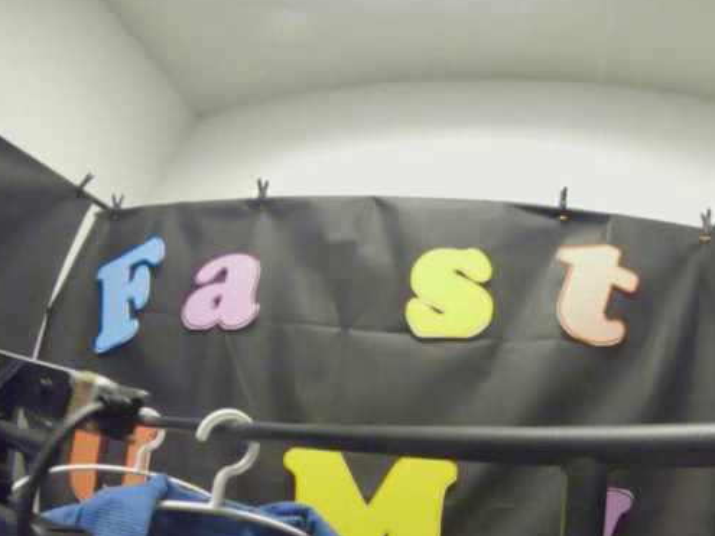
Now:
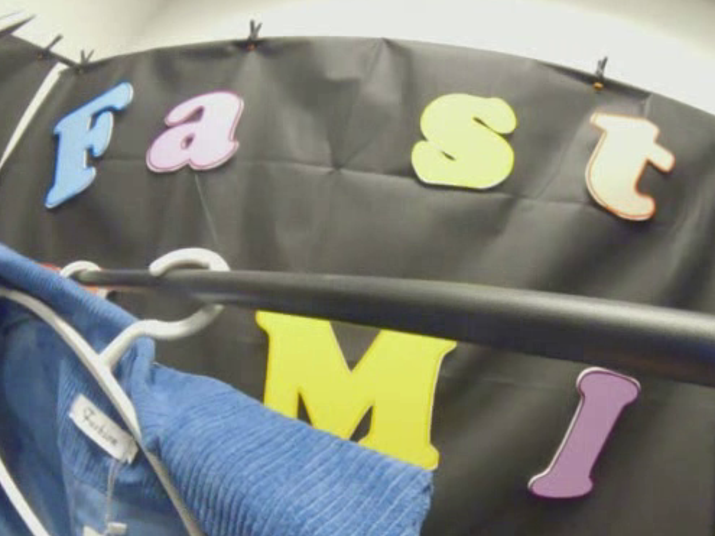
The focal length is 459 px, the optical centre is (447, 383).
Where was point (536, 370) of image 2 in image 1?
[532, 494]
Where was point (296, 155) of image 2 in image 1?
[309, 316]
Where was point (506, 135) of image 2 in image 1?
[484, 283]
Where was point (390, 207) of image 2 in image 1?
[392, 362]
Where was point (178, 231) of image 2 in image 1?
[214, 386]
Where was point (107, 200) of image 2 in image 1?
[150, 351]
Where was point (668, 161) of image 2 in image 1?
[632, 281]
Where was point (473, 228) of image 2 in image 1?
[464, 375]
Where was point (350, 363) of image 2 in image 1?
[366, 497]
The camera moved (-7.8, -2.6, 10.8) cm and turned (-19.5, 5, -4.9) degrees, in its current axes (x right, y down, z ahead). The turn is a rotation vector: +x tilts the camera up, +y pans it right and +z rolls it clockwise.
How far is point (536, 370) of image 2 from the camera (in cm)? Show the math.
In image 1: (532, 494)
Lens distortion: too large to triangulate
Estimated depth: about 80.6 cm
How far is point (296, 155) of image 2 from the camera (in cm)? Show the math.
In image 1: (309, 316)
Lens distortion: too large to triangulate
Estimated depth: about 75.8 cm
